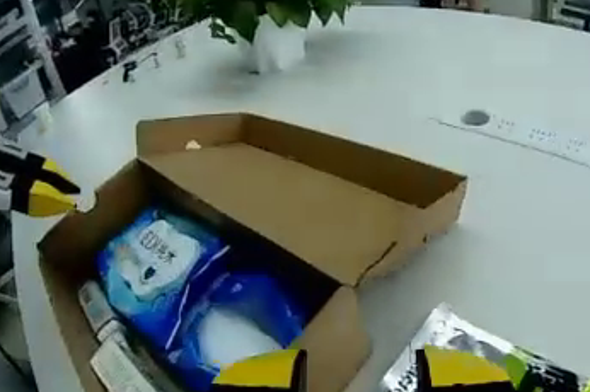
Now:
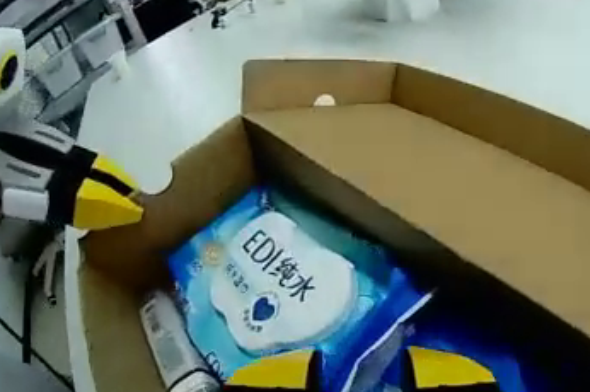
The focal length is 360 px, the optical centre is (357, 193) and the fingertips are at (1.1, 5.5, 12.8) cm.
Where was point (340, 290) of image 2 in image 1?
[189, 255]
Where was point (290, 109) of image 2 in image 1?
[169, 152]
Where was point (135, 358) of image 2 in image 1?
[78, 319]
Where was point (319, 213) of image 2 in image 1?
[184, 216]
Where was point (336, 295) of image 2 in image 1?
[187, 258]
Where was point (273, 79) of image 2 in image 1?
[157, 133]
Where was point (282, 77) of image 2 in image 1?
[162, 131]
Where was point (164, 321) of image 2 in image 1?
[93, 295]
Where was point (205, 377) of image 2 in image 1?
[117, 322]
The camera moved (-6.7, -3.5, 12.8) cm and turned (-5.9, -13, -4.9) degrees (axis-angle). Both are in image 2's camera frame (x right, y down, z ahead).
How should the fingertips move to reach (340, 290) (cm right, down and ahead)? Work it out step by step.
In image 1: (189, 255)
Lens distortion: large, but it mostly cancels out here
Without the rotation = (189, 255) rotated by (5.9, 13, 4.9) degrees = (279, 204)
Disparity in y = 204 - 290 = -86 px
Pixels from centre = 204 - 193 = 11 px
Depth = (focal length * move down - pixels from centre * move ahead) / disparity = (360 * (-3.5) - 11 * 12.8) / (-86) = (-1260 - 140.8) / (-86) = -1400.8 / (-86) = 16.3 cm
Right of the camera = (x - centre x) * depth / focal length = (340 - 357) * 16.3 / 360 = -0.8 cm
Down from the camera = (y - centre y) * depth / focal length = (290 - 193) * 16.3 / 360 = 4.4 cm
Offset = (right, down, depth) - fingertips = (-0.8, 4.4, 16.3) - (1.1, 5.5, 12.8) = (-1.9, -1.1, 3.5) cm
Between the fingers? no
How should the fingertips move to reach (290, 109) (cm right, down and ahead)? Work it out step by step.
In image 1: (169, 152)
Lens distortion: too large to triangulate
Depth by eye ~ 26.4 cm
Right of the camera ~ -5.1 cm
Down from the camera ~ -6.3 cm
Offset = (right, down, depth) - fingertips = (-5.1, -6.3, 26.4) - (1.1, 5.5, 12.8) = (-6.2, -11.8, 13.6) cm
Between the fingers? no
